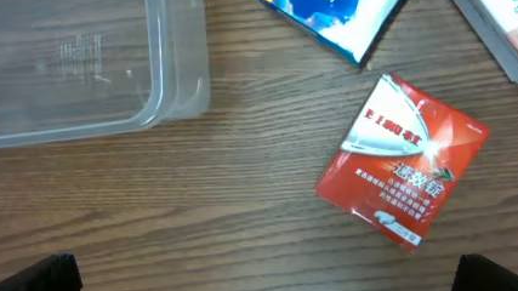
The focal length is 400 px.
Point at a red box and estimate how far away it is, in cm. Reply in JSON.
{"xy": [414, 141], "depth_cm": 23.3}
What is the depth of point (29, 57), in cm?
33.3
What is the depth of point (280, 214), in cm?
28.5
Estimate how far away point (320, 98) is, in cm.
27.8
